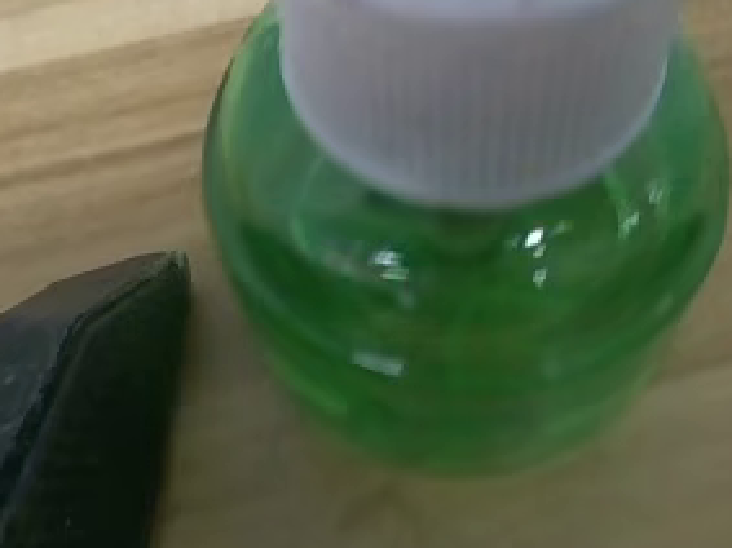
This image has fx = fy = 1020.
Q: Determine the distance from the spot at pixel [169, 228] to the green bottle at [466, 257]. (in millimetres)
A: Somewhere around 50 mm.
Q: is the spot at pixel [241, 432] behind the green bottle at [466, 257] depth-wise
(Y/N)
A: Y
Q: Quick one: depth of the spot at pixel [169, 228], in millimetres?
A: 113 mm from the camera.
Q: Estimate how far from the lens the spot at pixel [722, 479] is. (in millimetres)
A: 96 mm or so.
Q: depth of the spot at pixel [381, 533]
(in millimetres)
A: Maybe 94 mm.
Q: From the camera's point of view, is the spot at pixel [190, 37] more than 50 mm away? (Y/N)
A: Y
